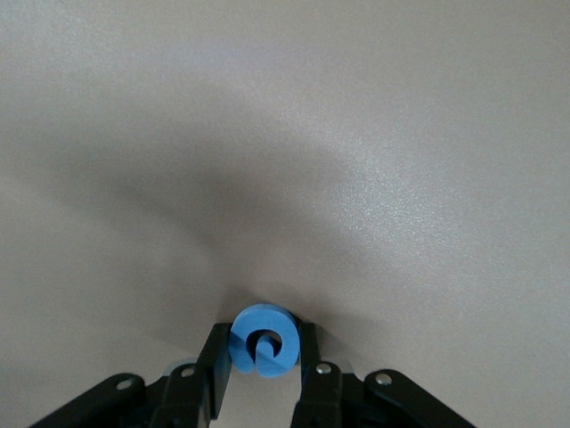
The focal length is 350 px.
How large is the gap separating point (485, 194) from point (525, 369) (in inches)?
3.25

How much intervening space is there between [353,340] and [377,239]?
0.153 ft

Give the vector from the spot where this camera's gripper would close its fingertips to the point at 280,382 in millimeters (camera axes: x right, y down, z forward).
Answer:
(8, 16, -8)

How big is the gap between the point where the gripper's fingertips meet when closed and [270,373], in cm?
2.1

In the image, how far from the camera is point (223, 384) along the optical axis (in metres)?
0.140

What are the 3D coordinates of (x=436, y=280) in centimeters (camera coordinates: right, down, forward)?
(6.6, 2.9, 15.1)

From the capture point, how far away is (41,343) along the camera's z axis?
15.4 cm

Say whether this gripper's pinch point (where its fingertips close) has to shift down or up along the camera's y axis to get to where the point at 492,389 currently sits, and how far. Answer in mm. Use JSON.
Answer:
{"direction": "down", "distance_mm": 20}

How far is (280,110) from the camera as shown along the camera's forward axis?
0.144 m

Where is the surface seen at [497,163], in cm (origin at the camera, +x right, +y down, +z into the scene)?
(9.0, -2.2, 14.6)

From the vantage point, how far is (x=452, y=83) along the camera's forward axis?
5.64 inches

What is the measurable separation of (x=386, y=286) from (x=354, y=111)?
7.7 cm

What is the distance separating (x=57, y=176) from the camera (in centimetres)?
14.7

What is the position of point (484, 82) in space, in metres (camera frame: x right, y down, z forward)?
(0.083, -0.056, 0.143)

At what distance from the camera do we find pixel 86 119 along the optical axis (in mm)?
145

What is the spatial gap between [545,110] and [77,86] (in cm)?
19.8

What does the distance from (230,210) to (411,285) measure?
86mm

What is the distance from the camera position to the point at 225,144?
5.74 inches

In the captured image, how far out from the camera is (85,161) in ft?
0.480

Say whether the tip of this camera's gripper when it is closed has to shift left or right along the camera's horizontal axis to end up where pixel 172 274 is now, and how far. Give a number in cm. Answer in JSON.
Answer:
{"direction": "left", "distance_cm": 3.9}

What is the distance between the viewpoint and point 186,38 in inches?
5.58

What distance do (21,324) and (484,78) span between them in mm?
228
